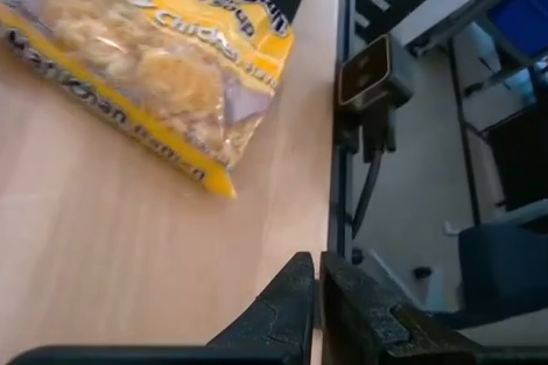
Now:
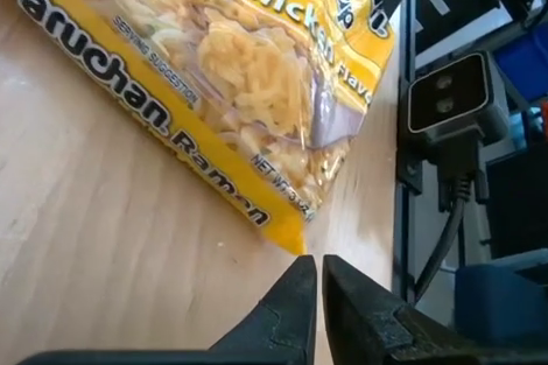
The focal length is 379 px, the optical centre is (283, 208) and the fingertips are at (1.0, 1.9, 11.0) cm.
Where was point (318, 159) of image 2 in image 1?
[233, 130]
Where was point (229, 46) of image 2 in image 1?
[157, 66]
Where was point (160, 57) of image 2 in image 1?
[114, 80]
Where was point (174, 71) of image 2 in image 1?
[124, 88]
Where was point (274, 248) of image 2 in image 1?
[215, 194]
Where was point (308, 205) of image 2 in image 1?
[227, 161]
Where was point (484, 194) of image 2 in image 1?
[393, 144]
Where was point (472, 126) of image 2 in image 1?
[382, 93]
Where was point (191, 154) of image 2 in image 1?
[147, 139]
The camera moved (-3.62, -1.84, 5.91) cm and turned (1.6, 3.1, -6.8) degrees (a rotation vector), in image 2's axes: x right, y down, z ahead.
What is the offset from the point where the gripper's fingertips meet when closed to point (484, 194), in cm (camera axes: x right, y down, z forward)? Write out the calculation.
Match in image 1: (393, 144)
Lens distortion: small
With the camera's turn undone = (393, 144) rotated by (-1.6, -3.1, 6.8) degrees = (377, 168)
Shift in x = 377 - 484 = -107 px
Pixels from centre = 377 - 283 = 94 px
Depth = (focal length · move right - pixels from centre · move ahead) / shift = (379 · (-3.62) - 94 · 5.91) / (-107) = (-1371.98 - 555.54) / (-107) = -1927.52 / (-107) = 18.0 cm
Right of the camera = (x - centre x) · depth / focal length = (484 - 283) · 18.0 / 379 = 9.5 cm
Down from the camera = (y - centre y) · depth / focal length = (194 - 208) · 18.0 / 379 = -0.7 cm
From the fingertips = (right, down, depth) - fingertips = (9.5, -0.7, 18.0) - (1.0, 1.9, 11.0) = (8.5, -2.6, 7.0) cm
Between the fingers? no
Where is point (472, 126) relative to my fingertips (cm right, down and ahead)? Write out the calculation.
Match in image 1: (382, 93)
Lens distortion: small
With the camera's turn undone = (382, 93) rotated by (-1.6, -3.1, 6.8) degrees = (372, 117)
Shift in x = 372 - 472 = -100 px
Pixels from centre = 372 - 283 = 89 px
Depth = (focal length · move right - pixels from centre · move ahead) / shift = (379 · (-3.62) - 89 · 5.91) / (-100) = (-1371.98 - 525.99) / (-100) = -1897.97 / (-100) = 19.0 cm
Right of the camera ≈ 9.6 cm
Down from the camera ≈ -4.2 cm
From the fingertips = (right, down, depth) - fingertips = (9.6, -4.2, 19.0) - (1.0, 1.9, 11.0) = (8.6, -6.1, 8.0) cm
Between the fingers? no
